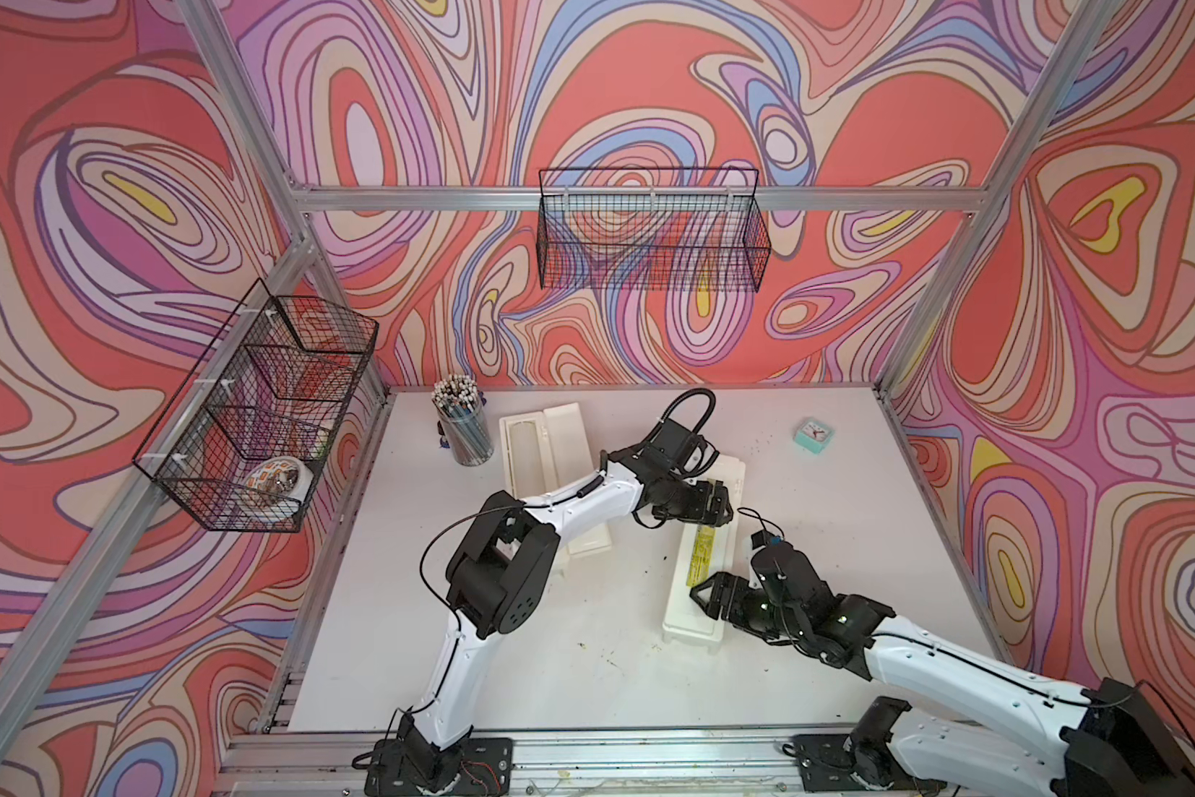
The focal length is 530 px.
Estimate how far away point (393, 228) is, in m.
0.97
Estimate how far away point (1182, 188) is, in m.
0.62
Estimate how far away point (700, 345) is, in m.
1.19
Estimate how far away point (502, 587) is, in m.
0.54
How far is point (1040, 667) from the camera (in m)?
0.83
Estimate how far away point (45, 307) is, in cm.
52.7
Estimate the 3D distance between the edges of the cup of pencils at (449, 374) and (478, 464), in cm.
19.7
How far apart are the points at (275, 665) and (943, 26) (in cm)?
141.5
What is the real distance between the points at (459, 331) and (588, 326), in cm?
28.0
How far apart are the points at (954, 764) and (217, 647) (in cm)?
94.8
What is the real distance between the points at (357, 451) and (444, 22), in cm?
80.9
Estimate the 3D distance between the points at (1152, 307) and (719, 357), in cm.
70.3
